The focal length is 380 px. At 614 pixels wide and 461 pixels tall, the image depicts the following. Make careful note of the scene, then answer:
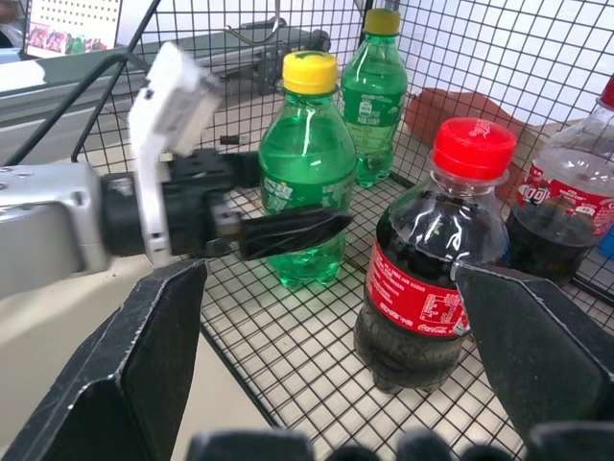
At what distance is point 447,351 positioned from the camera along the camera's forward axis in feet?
0.69

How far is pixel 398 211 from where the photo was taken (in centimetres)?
18.7

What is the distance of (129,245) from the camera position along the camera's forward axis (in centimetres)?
21.1

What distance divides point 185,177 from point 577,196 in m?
0.24

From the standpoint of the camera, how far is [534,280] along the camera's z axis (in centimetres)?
7.7

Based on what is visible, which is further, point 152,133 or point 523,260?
point 523,260

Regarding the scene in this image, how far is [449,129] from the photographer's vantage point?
163mm

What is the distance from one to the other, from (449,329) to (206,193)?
0.494 feet

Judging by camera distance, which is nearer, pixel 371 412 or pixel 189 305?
pixel 189 305

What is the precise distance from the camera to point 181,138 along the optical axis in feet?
0.64

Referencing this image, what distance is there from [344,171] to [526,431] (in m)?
0.19

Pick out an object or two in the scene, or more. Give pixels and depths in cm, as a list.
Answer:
- cola (426, 263): 17.1 cm
- twin green bottle (373, 90): 36.8 cm

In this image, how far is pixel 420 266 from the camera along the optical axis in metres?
0.17

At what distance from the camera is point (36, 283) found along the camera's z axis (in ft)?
0.61

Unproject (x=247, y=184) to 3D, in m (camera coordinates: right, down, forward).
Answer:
(-0.042, -0.036, 0.297)

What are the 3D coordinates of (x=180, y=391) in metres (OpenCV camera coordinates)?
(-0.026, 0.034, 0.079)

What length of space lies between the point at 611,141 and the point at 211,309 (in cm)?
27.8

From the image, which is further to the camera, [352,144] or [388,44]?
[388,44]
